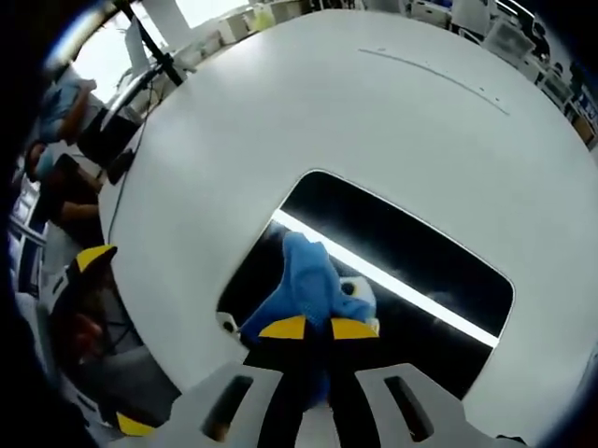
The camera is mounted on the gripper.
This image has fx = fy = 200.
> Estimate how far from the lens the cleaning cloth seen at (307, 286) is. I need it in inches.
4.2 in
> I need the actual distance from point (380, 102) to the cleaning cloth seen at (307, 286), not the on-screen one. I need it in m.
0.220 m
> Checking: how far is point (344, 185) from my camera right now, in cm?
15.8 cm
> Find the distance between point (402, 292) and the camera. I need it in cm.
12.5 cm
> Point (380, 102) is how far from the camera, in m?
0.190 m
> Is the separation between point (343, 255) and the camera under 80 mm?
nope
